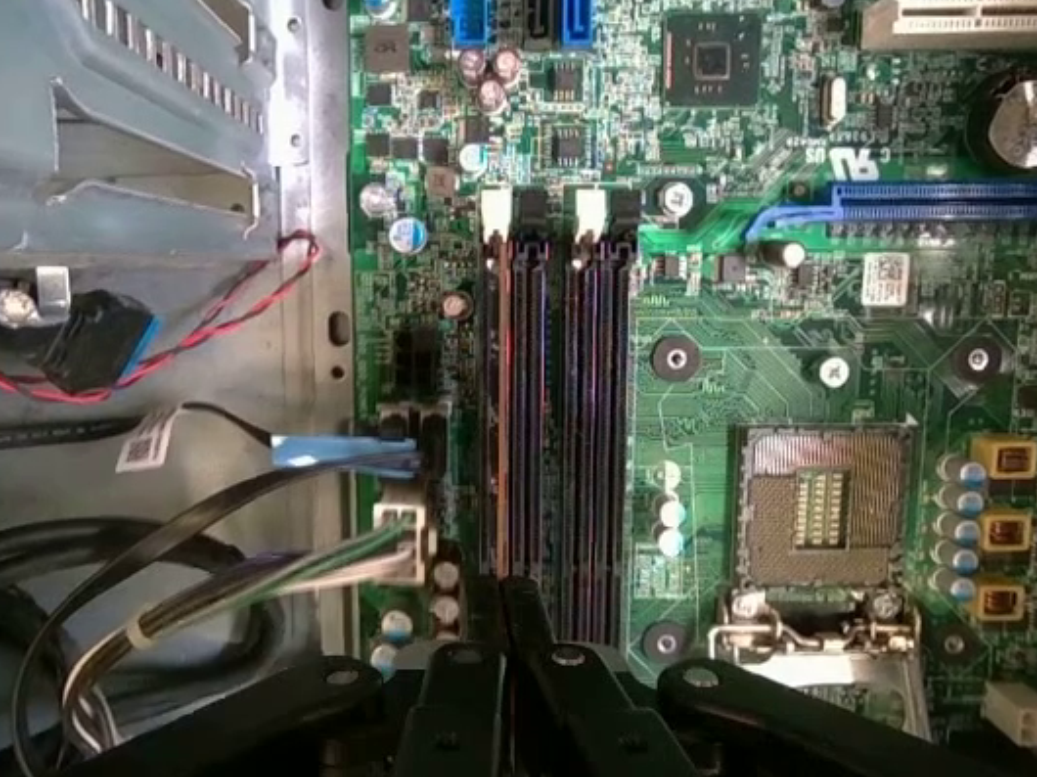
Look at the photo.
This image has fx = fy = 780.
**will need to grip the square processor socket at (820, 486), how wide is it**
approx. 41 millimeters

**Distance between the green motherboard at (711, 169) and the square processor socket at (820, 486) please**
approx. 84 millimeters

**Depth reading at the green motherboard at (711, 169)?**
approx. 186 millimeters

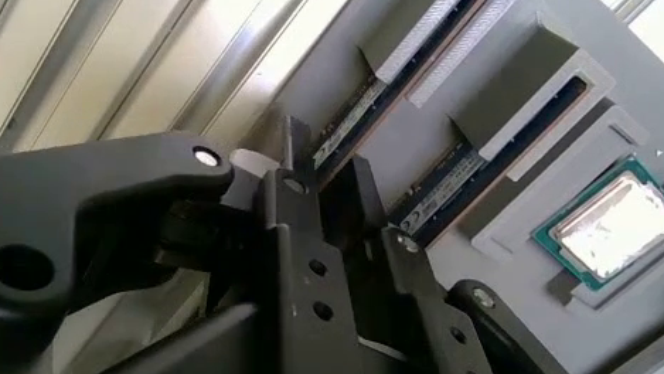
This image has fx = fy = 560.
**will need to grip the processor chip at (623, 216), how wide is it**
approx. 36 millimeters

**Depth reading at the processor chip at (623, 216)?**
approx. 169 millimeters

